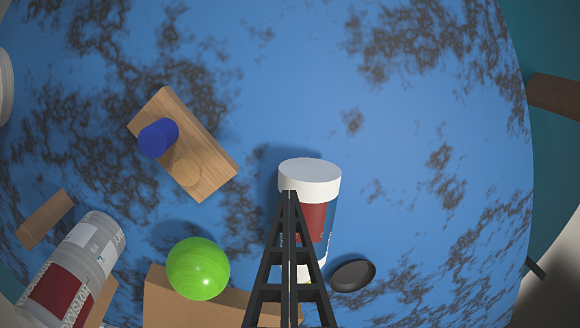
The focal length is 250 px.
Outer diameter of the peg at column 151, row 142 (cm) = 2
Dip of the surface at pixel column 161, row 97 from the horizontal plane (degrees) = 0
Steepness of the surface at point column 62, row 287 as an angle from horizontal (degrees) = 90
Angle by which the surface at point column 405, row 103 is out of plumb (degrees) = 90
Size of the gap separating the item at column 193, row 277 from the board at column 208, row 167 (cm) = 3
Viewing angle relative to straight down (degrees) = 23
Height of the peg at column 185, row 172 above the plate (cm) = 1
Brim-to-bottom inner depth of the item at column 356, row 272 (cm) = 1
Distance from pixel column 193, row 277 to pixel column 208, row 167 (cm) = 8
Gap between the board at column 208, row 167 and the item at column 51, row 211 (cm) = 12
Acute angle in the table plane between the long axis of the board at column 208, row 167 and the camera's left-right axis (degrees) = 53
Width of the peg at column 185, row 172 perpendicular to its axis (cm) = 2
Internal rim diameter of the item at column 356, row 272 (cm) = 5
